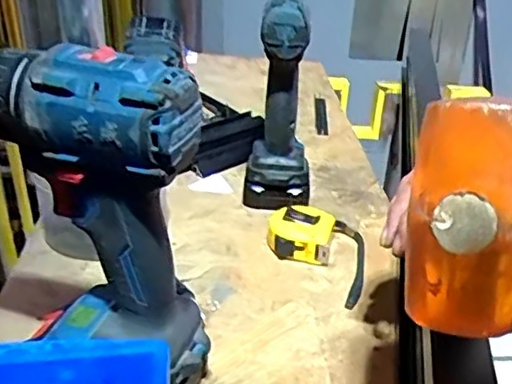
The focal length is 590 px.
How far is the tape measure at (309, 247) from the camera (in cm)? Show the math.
Endpoints: (271, 214), (364, 282)
Real size ≈ 11.0 cm
Apparent size = √((364 − 271)² + (282 − 214)²) = 115 px
Depth = focal length × real size / apparent size = 590 × 11.0 / 115 = 56.4 cm
